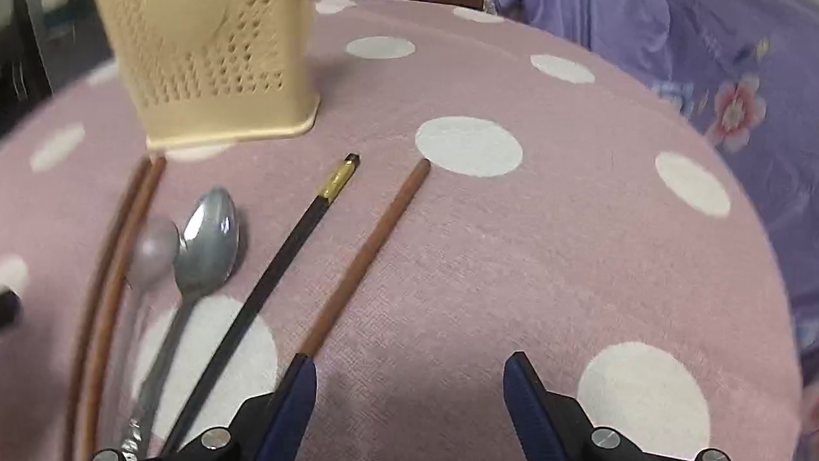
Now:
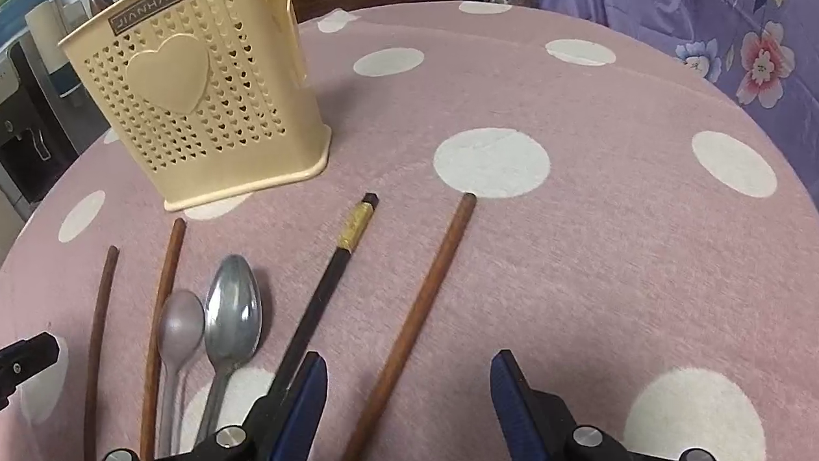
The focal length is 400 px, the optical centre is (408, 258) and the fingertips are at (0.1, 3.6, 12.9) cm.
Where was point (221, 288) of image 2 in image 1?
[202, 216]
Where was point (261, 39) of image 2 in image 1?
out of view
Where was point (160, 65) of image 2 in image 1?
[179, 2]
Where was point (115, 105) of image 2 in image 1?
[124, 33]
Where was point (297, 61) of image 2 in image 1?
[304, 26]
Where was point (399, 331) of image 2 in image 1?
[369, 274]
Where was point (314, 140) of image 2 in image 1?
[304, 103]
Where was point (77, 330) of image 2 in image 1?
[41, 253]
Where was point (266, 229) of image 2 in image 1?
[248, 174]
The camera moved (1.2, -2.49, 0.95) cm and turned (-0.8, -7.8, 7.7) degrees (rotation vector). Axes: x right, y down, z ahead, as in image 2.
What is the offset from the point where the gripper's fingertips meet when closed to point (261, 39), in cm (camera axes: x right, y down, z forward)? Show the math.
In image 1: out of view, so can't triangulate
Depth by eye ≈ 17.6 cm
Right of the camera ≈ -7.7 cm
Down from the camera ≈ -11.4 cm
From the fingertips = (right, down, depth) - fingertips = (-7.7, -11.4, 17.6) - (0.1, 3.6, 12.9) = (-7.8, -15.0, 4.7) cm
Would the fingertips close on that exact spot? no
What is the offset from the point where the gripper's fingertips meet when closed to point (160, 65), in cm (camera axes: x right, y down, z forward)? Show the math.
In image 1: (179, 2)
Lens distortion: too large to triangulate
Depth by eye ≈ 17.3 cm
Right of the camera ≈ -13.9 cm
Down from the camera ≈ -10.8 cm
From the fingertips = (right, down, depth) - fingertips = (-13.9, -10.8, 17.3) - (0.1, 3.6, 12.9) = (-14.0, -14.4, 4.4) cm
Would the fingertips close on that exact spot? no
